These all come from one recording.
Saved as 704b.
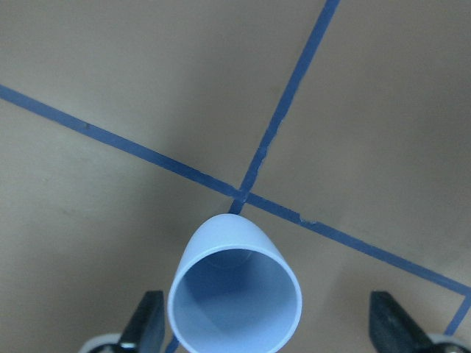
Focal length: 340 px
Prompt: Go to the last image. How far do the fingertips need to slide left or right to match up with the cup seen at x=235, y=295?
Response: left 0.5 in

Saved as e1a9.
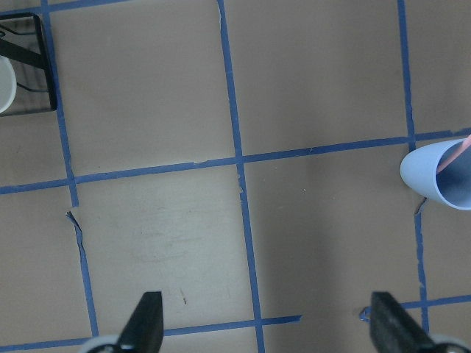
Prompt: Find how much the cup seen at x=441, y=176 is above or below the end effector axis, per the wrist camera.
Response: up 1.0 in

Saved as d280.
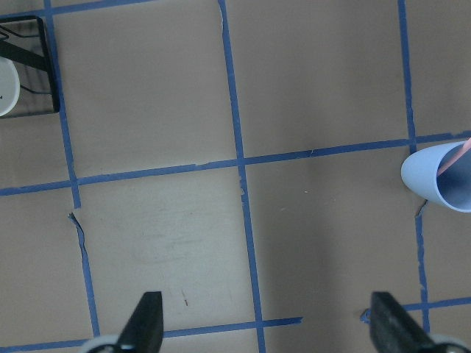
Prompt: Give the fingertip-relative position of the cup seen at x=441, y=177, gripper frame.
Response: right 10.7 in; up 1.0 in; forward 12.4 in

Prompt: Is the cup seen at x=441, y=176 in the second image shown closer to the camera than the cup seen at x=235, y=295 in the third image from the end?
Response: no

